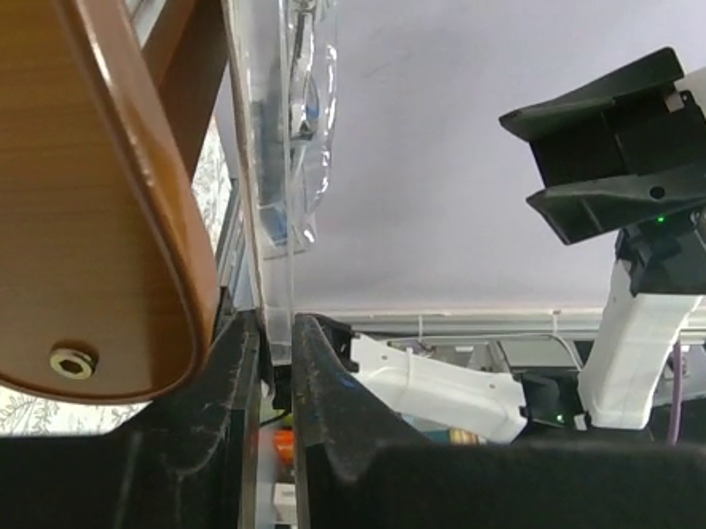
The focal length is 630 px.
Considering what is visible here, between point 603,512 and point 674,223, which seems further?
point 674,223

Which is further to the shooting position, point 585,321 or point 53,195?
point 585,321

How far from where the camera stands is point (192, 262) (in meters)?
0.071

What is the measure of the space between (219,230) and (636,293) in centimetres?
43.3

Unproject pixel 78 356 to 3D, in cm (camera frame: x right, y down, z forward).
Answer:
(-3.6, 1.2, 7.8)

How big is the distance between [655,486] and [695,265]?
0.544 m

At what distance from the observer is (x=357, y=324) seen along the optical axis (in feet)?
3.353

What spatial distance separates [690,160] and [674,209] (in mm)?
31

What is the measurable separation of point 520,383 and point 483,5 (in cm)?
40.4

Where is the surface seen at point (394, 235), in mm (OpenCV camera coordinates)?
(58, -43, 921)

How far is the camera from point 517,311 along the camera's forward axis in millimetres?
1034

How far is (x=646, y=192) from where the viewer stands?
39.5cm

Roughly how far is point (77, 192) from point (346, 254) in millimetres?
890

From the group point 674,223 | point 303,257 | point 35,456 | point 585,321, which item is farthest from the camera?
point 585,321

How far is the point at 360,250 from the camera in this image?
37.17 inches

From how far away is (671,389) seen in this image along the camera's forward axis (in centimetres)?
82.3

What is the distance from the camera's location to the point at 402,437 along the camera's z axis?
78mm

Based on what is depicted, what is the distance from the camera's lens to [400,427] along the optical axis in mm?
83

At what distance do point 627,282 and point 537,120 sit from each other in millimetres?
237

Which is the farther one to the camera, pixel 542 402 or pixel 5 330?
pixel 542 402

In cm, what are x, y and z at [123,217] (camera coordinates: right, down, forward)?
(-2.4, -0.5, 6.3)

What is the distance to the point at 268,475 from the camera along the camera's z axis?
967mm

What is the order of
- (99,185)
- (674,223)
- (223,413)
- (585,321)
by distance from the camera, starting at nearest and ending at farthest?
(99,185) → (223,413) → (674,223) → (585,321)
